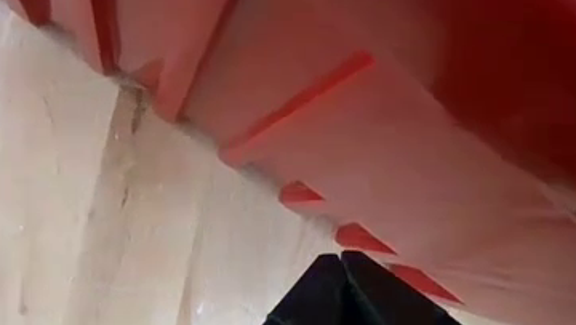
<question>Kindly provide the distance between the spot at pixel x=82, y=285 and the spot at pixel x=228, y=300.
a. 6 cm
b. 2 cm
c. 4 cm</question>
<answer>a. 6 cm</answer>
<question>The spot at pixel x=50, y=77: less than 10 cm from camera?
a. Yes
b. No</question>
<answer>b. No</answer>
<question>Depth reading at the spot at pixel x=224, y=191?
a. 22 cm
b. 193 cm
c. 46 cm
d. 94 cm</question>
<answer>a. 22 cm</answer>
